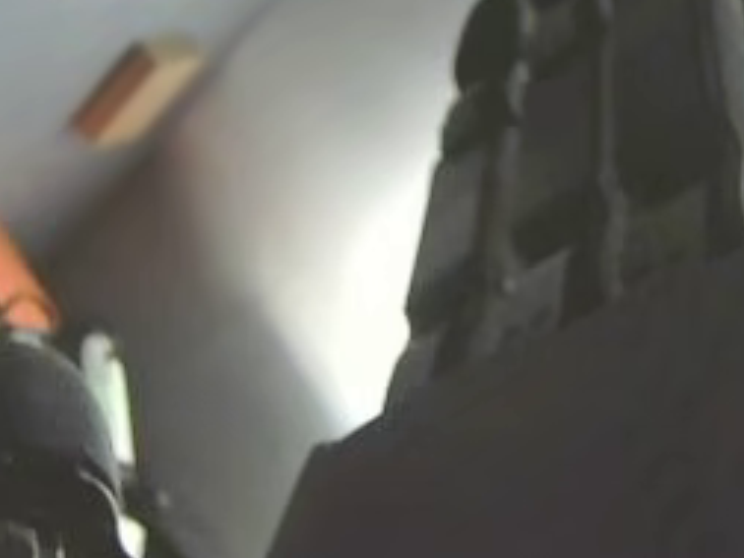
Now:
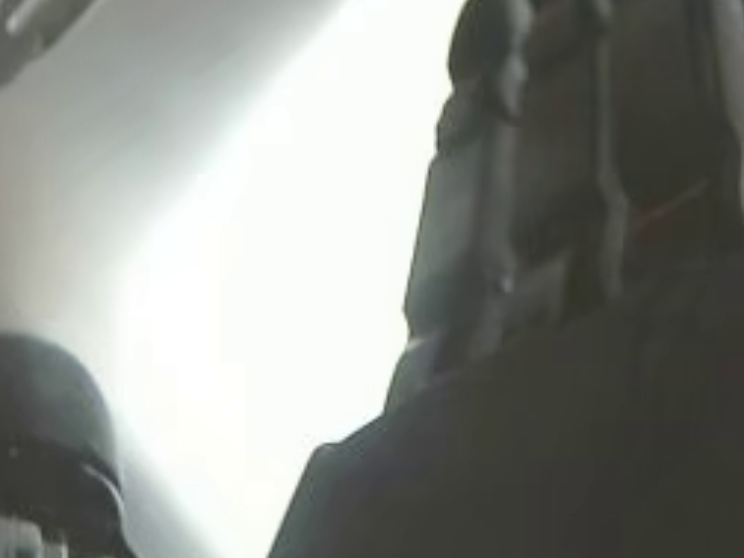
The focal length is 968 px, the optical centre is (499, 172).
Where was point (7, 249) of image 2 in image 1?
[252, 214]
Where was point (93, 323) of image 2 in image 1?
[320, 290]
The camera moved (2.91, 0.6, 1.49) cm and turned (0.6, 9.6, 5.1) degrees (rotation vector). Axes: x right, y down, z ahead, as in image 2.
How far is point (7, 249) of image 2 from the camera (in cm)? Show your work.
In image 1: (252, 214)
Lens distortion: small
Corrected for the turn = (252, 214) rotated by (-0.6, -9.6, -5.1) degrees = (75, 258)
Parallax in x = 75 - 7 = 68 px
Pixels from centre = 75 - 499 = -424 px
Depth = (focal length * move right - pixels from centre * move ahead) / parallax = (968 * 2.91 - (-424) * 1.49) / 68 = (2816.88 - (-631.76)) / 68 = 3448.64 / 68 = 50.7 cm
